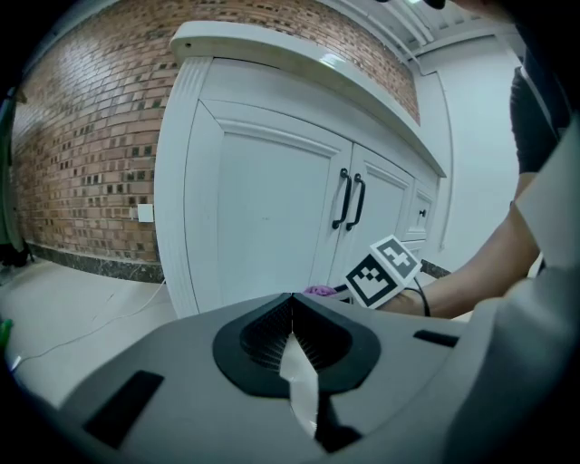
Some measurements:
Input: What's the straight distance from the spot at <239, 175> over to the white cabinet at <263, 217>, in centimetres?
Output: ~7.7 cm
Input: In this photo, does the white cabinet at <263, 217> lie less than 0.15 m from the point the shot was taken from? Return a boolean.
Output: false
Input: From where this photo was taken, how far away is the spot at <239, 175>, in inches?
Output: ~7.6 in
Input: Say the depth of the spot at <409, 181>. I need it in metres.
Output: ~0.337 m
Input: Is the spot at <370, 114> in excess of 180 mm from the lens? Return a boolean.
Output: true
